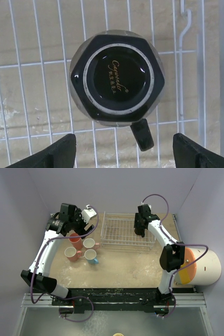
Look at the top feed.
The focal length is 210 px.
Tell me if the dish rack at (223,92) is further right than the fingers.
Yes.

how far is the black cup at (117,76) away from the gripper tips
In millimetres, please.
Something like 43 mm.

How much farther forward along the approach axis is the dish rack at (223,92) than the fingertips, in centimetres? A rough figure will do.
6 cm more.

